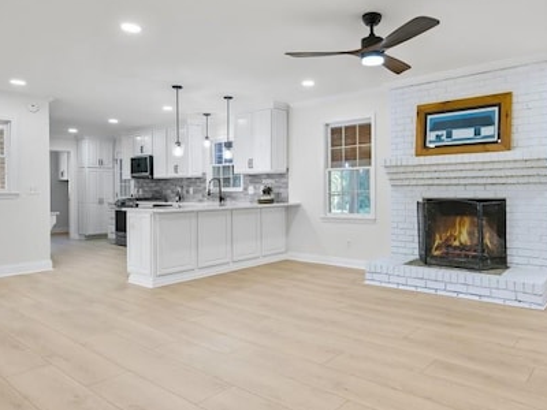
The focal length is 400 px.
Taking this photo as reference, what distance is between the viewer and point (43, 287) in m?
5.33

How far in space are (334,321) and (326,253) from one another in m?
2.83

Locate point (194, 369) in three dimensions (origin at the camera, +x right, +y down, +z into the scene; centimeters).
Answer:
(-49, 107, 272)

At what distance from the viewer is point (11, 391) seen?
8.48 ft

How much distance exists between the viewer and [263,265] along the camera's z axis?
633 cm

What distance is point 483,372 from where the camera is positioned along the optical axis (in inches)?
93.1

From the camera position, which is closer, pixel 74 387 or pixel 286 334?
pixel 74 387

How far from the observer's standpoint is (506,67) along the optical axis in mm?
4190

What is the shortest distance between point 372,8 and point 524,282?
2.89m

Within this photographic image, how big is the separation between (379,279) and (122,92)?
4.48 metres

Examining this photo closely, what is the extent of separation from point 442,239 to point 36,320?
4.25 m

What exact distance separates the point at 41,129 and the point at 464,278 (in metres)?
6.30

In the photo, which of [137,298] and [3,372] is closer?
[3,372]

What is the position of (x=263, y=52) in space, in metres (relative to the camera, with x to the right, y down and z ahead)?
(-0.08, -1.59, 4.29)

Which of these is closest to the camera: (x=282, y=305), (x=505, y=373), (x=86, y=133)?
(x=505, y=373)

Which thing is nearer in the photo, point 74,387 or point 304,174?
point 74,387

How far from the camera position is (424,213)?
4.73 m

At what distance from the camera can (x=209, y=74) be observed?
5179 mm

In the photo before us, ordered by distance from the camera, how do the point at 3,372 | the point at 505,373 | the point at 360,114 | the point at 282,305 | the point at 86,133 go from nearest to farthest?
the point at 505,373 → the point at 3,372 → the point at 282,305 → the point at 360,114 → the point at 86,133

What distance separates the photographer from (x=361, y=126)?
19.4 feet

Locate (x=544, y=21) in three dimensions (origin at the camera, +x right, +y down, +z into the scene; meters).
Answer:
(2.35, -1.60, 3.17)

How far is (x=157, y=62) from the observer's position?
4.75 meters

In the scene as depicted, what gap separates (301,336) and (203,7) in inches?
108
